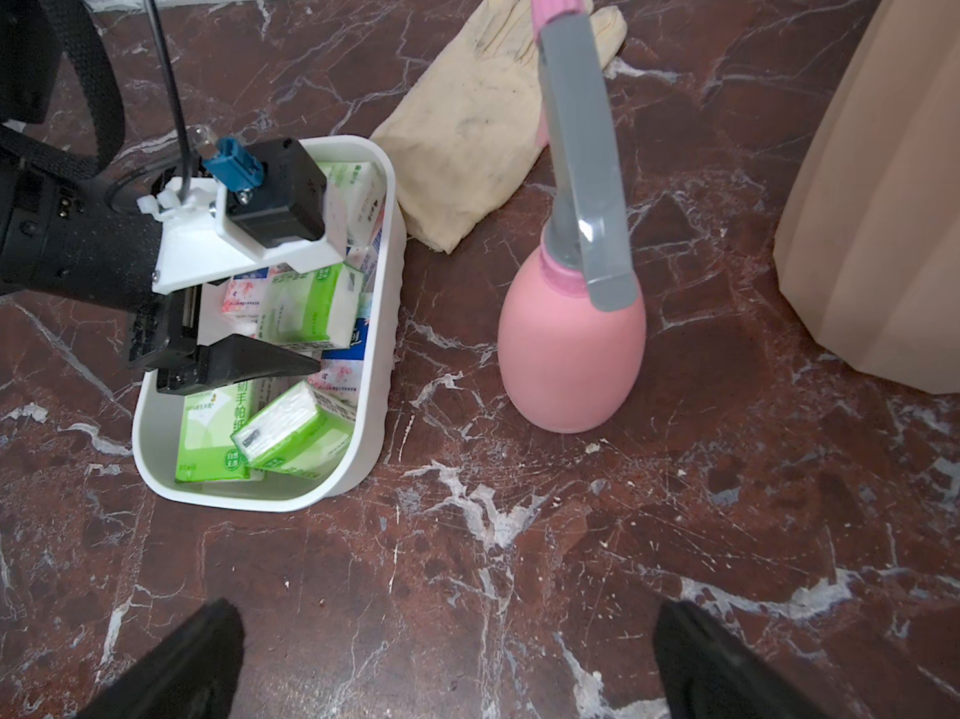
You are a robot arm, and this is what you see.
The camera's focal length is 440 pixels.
[request] Give the end-effector-frame move to the pink spray bottle at (x=569, y=353), all three parts. Report lengths in mm. Number only. Count right and up and forward as positive.
[reply] (53, 5, 116)
[request] Give the end-effector-frame move to the glove at (x=465, y=131), all three parts. Report lengths in mm. Number only. Count right and up and forward as positive.
[reply] (11, 90, 348)
[request] What is the remaining forward travel for the fingers to reach the pocket tissues at (x=284, y=435)? Report lengths in mm. Number only.
[reply] 142
[request] How far is the pocket tissues at (x=284, y=435) displaced sideways from the gripper fingers? Report lengths in mm. Number only. Count right as positive.
[reply] -94
